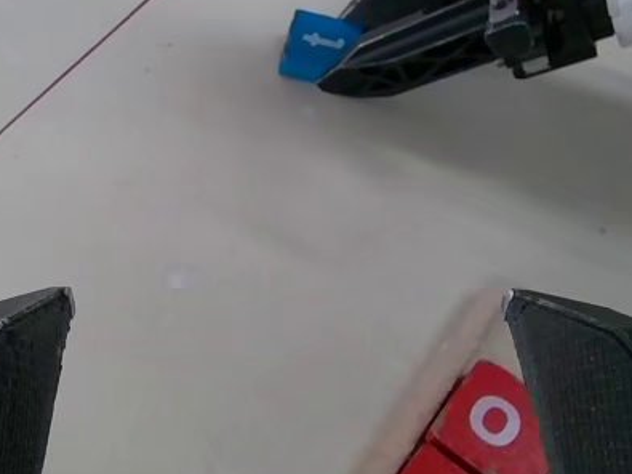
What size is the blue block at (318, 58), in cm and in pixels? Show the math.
True size ≈ 2.6 cm
Opposite edges: (312, 83), (329, 16)
Size in pixels = √((329 − 312)² + (83 − 16)²) = 69 px
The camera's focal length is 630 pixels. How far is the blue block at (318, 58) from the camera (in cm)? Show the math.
Distance from the camera = focal length × true size ÷ size in pixels = 630 × 2.6 ÷ 69 = 23.7 cm
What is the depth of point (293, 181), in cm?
22.7
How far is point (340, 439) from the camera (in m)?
0.181
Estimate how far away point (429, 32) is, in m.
0.217
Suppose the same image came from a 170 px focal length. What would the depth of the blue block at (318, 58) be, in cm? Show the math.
Distance from the camera = focal length × true size ÷ size in pixels = 170 × 2.6 ÷ 69 = 6.4 cm
